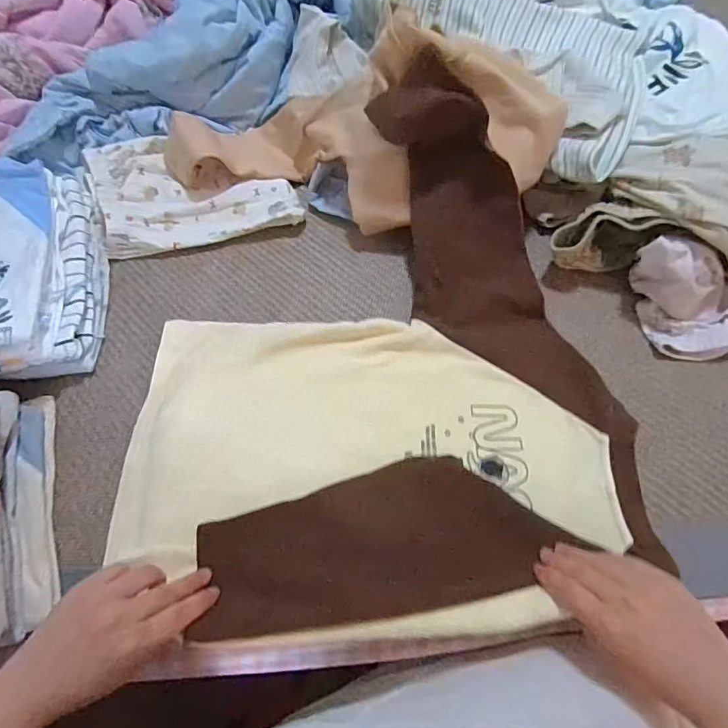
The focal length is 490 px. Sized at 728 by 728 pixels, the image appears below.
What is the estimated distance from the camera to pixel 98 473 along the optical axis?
1.546 ft

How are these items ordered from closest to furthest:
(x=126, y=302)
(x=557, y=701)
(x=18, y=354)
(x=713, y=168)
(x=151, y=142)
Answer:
(x=557, y=701) → (x=18, y=354) → (x=713, y=168) → (x=126, y=302) → (x=151, y=142)

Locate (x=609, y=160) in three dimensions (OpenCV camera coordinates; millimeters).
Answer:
(277, -231, 548)

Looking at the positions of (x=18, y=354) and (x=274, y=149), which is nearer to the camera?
(x=18, y=354)

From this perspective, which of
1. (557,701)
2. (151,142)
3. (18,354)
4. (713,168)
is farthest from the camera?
(151,142)

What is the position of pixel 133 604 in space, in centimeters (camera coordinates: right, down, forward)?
(-17.1, 17.6, 36.7)

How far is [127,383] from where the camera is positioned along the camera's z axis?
0.517m

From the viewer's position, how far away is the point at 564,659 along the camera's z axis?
38.8 centimetres

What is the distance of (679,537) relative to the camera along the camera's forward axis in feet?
1.468

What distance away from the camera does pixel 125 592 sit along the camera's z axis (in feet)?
1.219

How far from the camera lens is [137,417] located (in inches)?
19.61

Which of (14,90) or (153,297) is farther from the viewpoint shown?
(14,90)

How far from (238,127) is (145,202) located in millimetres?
183

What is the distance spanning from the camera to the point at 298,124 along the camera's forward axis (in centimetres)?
63.8

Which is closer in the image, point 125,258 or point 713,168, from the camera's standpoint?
point 713,168

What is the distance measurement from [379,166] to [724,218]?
1.181 feet

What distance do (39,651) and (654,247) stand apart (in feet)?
2.068

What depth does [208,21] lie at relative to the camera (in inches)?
23.91

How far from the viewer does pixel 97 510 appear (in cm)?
45.4

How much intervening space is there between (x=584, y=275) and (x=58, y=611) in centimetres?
61.1

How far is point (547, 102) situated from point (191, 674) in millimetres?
655

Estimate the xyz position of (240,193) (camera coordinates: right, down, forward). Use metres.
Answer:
(-0.162, -0.223, 0.623)

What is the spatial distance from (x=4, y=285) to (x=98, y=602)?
324mm
